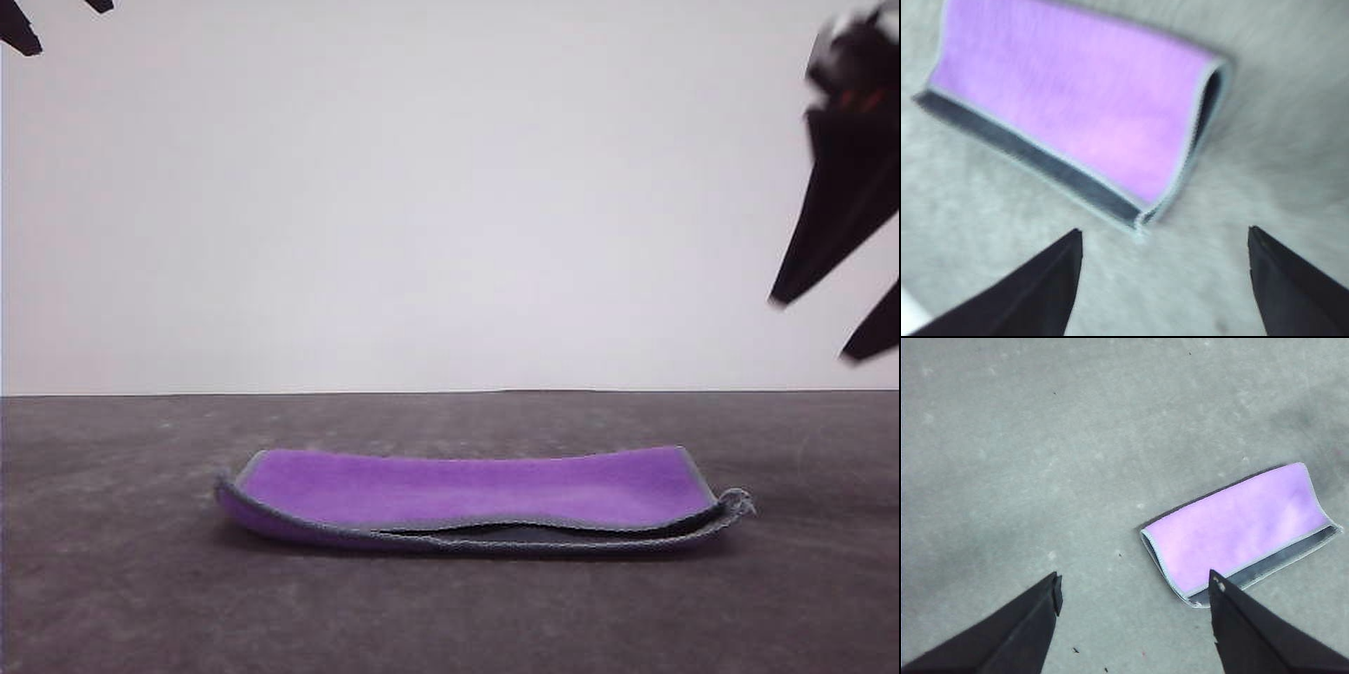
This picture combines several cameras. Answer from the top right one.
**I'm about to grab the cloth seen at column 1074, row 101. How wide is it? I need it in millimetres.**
roughly 118 millimetres

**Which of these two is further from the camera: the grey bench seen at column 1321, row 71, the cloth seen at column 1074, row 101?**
I think the cloth.

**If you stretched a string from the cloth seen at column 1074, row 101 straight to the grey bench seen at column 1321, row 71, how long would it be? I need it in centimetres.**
That's roughly 15.8 centimetres.

